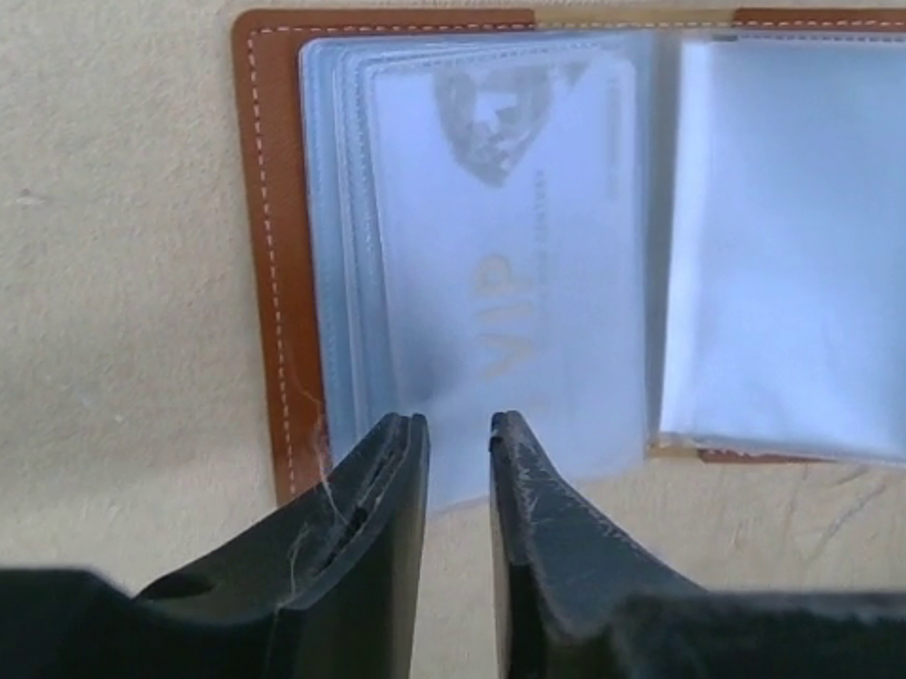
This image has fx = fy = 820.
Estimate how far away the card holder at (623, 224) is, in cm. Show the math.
Actual size ≈ 10.0 cm
Edges: (649, 9), (652, 452)
Apparent size = √((652 - 649)² + (452 - 9)²) = 443 px
Distance from the camera = focal length × actual size / apparent size = 820 × 10.0 / 443 = 18.5 cm
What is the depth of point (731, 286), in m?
0.18
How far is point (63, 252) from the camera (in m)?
0.15
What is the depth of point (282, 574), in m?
0.07
